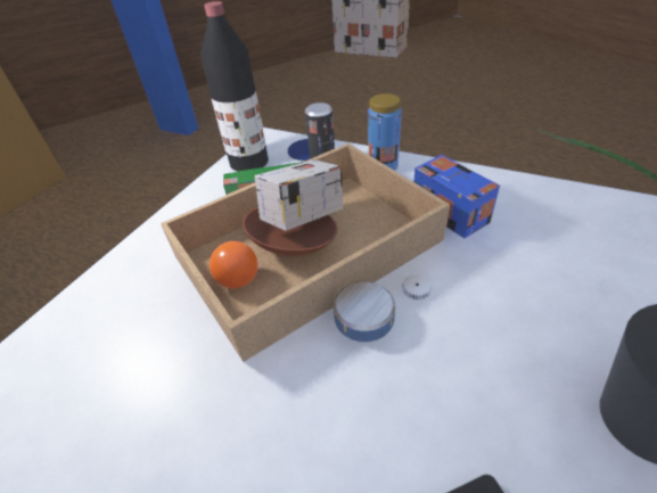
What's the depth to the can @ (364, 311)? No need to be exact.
55 cm

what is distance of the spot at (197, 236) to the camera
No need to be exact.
70 cm

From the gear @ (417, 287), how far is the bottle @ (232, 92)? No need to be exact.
50 cm

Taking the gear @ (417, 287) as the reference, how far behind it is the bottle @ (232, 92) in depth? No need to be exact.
17 cm

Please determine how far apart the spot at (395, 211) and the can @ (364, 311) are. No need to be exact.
27 cm

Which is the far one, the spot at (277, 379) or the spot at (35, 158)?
the spot at (35, 158)

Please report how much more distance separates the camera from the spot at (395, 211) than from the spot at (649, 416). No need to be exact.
38 cm

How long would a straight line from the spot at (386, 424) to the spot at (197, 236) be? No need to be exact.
43 cm

